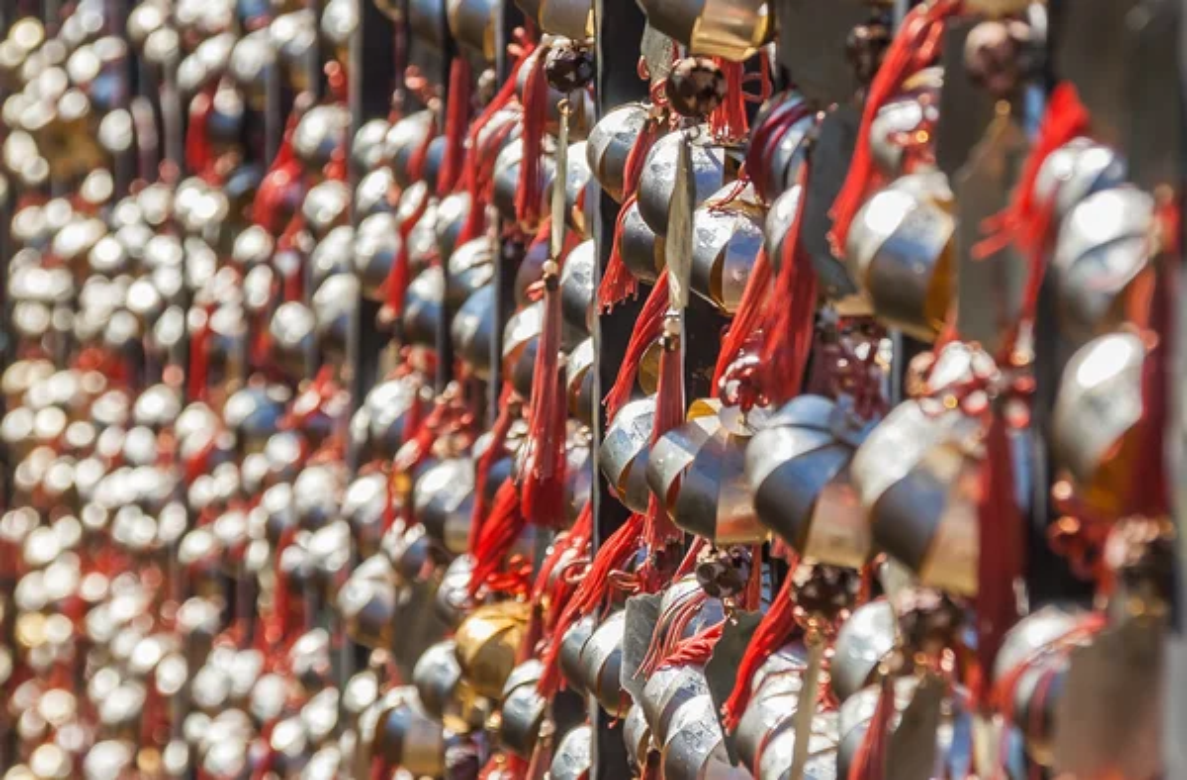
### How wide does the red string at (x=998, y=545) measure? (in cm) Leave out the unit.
1.0

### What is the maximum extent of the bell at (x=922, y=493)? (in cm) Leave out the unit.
4.5

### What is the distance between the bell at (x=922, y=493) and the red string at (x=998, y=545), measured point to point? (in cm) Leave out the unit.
2.5

